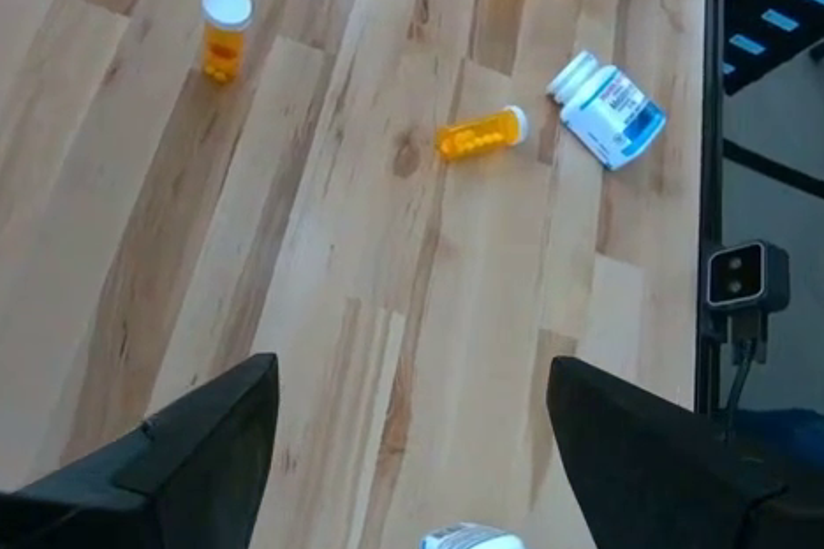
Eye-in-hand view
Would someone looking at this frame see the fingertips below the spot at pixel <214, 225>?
Yes.
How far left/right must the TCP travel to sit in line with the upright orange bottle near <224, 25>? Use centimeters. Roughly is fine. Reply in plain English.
Taken left-right from the claw, the upright orange bottle near <224, 25> is located 9 cm left.
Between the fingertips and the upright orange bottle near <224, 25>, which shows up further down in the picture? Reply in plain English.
The fingertips are further down in the picture.
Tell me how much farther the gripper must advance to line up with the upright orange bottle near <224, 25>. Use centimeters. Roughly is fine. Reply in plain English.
The along-axis distance from the fingertips to the upright orange bottle near <224, 25> works out to 25 cm.
